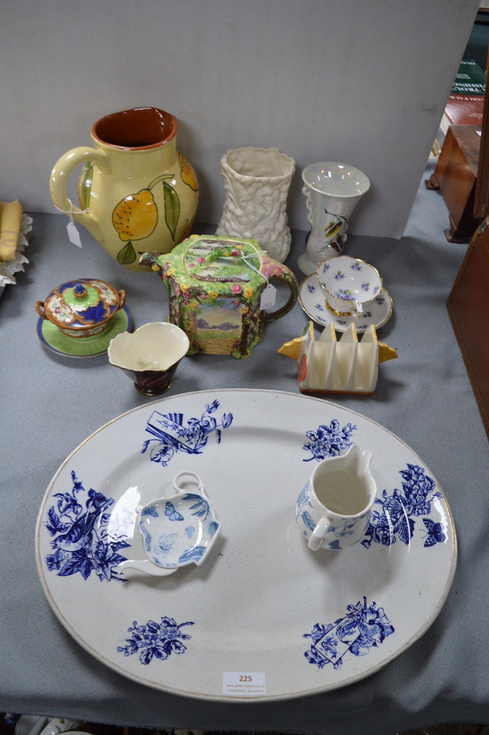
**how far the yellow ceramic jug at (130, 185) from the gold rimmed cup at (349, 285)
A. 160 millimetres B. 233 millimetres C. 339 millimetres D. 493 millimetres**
C.

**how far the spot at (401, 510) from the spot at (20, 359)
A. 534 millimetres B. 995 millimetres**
A.

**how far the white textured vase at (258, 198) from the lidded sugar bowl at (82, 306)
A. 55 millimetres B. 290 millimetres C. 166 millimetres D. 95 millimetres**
B.

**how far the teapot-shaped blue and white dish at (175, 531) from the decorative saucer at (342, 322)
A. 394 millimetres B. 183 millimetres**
A.

